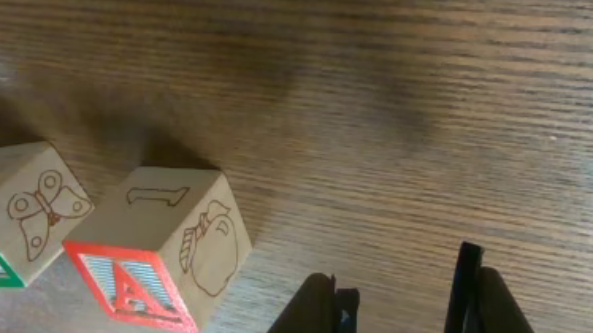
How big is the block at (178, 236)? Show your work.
Physical size ≈ 4.6 cm
Edges: (106, 312), (228, 185)
Apparent size = √((228 − 106)² + (312 − 185)²) = 176 px
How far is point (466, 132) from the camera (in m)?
0.112
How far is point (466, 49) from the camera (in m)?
0.102
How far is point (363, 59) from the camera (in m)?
0.110
